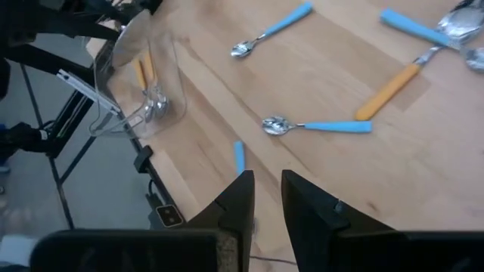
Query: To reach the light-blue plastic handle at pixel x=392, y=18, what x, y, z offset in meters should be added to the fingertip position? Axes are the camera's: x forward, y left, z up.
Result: [0.216, -0.190, 0.179]
